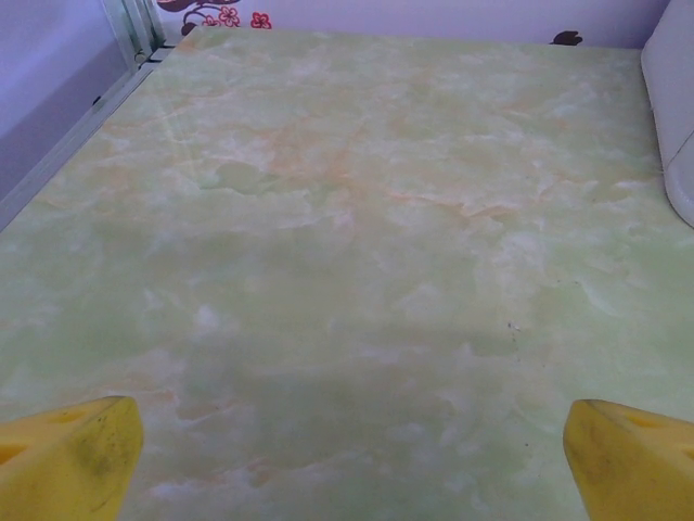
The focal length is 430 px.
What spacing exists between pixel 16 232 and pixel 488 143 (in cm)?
28.1

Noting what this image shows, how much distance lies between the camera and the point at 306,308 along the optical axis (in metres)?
0.194

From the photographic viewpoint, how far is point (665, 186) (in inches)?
9.45

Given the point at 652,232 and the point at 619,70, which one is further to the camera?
the point at 619,70

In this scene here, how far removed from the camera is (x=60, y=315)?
194mm

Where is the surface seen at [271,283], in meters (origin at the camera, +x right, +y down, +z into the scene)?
(-0.036, 0.011, 0.204)

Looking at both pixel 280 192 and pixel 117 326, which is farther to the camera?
pixel 280 192

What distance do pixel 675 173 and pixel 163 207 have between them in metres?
0.284

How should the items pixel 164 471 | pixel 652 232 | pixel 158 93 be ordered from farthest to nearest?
pixel 158 93 > pixel 652 232 > pixel 164 471

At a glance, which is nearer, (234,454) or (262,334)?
(234,454)

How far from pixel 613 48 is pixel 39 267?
468 millimetres

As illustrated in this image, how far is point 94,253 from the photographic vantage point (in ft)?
0.715

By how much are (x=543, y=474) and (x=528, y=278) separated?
8.9 centimetres

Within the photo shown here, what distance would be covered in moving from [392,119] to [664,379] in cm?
21.3

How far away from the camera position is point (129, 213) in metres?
0.237

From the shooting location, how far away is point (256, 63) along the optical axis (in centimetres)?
35.0

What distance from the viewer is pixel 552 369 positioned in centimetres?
17.3

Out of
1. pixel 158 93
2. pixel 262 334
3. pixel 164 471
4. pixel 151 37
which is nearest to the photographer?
pixel 164 471

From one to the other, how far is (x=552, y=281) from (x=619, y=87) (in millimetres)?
212

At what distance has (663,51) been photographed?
0.966 ft

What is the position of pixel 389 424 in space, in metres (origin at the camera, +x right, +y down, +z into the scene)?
(0.016, 0.062, 0.160)

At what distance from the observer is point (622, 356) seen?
17.7 centimetres

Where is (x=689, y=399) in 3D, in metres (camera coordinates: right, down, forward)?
(0.133, 0.054, 0.165)
